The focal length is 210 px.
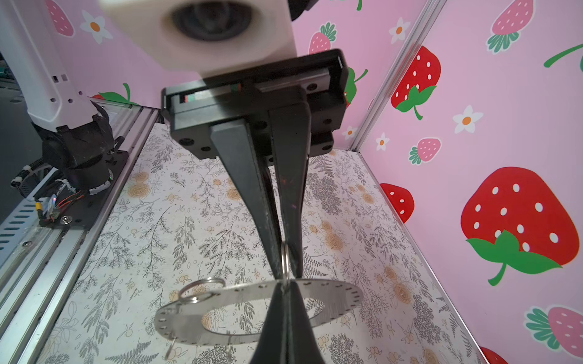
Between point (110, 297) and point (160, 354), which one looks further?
point (110, 297)

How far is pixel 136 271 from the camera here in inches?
13.43

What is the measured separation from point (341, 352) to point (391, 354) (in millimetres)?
98

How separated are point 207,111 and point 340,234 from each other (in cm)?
47.9

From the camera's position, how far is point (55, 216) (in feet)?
1.12

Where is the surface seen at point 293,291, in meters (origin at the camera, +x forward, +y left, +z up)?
(0.086, -0.001, -0.042)

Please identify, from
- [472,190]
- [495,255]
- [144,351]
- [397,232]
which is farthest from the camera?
[397,232]

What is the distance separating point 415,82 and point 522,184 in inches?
14.77

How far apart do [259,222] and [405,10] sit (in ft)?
2.50

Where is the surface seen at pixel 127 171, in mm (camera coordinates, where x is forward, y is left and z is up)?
(462, 374, 23)

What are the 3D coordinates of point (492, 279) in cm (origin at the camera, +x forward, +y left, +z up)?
(44.0, -41.5, -18.9)

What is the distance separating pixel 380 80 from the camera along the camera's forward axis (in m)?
0.71

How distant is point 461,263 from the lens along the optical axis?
1.624 ft

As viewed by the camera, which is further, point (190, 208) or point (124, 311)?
point (190, 208)

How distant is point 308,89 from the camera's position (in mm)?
114

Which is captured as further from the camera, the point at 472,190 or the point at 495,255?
the point at 472,190

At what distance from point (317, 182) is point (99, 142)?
0.51 metres

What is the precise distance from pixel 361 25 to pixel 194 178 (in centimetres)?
61.2

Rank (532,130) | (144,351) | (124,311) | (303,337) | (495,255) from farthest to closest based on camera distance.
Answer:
(495,255) > (532,130) > (124,311) > (144,351) > (303,337)

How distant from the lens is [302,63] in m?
0.11

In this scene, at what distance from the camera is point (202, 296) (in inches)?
3.96

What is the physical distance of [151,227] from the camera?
0.40 meters

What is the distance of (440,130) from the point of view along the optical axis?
56.3 cm
